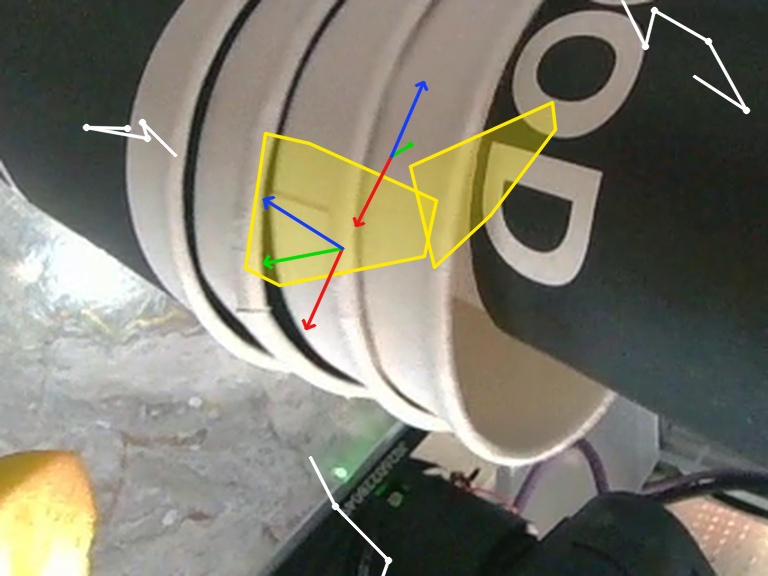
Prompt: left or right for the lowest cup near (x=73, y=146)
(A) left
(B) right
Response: (A)

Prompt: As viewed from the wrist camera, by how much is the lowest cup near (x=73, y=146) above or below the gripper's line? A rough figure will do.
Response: Up 7 mm

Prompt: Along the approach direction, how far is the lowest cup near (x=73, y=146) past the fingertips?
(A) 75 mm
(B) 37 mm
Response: (A)

